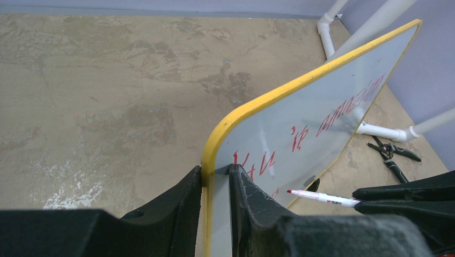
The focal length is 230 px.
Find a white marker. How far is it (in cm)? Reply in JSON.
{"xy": [320, 196], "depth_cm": 25.1}
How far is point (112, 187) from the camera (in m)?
0.32
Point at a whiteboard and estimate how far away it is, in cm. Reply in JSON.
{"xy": [283, 136], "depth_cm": 18.4}
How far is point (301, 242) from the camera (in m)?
0.03
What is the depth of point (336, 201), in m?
0.25
